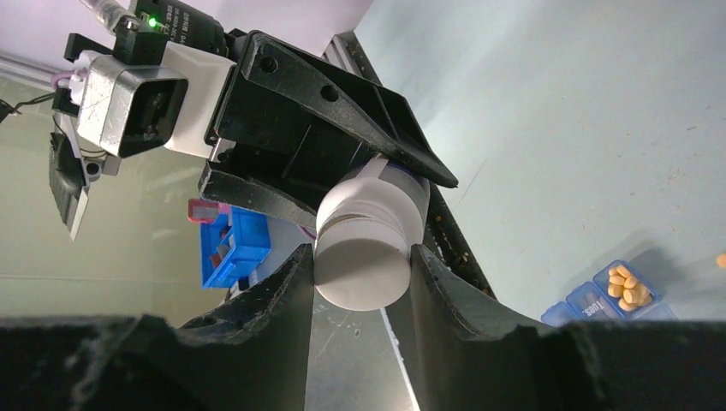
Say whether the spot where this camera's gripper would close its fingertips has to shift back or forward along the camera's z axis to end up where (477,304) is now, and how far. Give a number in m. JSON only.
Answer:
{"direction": "back", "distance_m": 0.065}

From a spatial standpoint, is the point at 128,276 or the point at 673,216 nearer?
the point at 673,216

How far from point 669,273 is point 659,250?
1.9 cm

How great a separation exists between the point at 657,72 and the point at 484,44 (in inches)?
7.77

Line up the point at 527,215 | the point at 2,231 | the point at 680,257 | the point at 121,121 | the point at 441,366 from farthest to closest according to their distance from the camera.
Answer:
1. the point at 2,231
2. the point at 527,215
3. the point at 680,257
4. the point at 121,121
5. the point at 441,366

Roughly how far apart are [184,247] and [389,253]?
4.746 ft

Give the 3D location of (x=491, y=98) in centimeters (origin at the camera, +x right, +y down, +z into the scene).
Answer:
(14.9, -12.8, 43.3)

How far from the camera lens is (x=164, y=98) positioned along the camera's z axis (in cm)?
18.2

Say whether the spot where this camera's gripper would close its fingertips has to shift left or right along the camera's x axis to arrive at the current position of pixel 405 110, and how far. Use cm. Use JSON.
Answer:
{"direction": "right", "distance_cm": 2.5}

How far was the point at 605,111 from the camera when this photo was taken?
335mm

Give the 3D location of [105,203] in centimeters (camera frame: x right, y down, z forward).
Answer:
(-86.6, -1.3, 121.4)

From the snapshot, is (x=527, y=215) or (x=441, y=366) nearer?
(x=441, y=366)

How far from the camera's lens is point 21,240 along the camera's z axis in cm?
106.6

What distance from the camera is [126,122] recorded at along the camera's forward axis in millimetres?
163

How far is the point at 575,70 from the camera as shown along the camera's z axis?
362 millimetres

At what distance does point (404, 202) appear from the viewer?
15.5 cm

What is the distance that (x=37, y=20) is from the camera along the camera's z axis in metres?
0.59

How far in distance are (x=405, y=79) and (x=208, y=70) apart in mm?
413

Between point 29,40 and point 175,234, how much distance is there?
0.86 meters

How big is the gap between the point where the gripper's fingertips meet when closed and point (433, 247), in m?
0.33

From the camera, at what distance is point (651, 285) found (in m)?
0.29

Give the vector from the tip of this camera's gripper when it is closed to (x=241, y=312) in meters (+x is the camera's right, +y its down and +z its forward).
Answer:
(-0.026, 0.005, -0.071)

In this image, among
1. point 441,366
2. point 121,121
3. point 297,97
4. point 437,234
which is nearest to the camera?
point 441,366

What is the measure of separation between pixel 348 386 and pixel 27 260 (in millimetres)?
1129

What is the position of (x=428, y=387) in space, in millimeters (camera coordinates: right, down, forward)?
(17, 49, 99)

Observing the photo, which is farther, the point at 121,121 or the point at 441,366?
the point at 121,121

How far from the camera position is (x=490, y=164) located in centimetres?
42.0
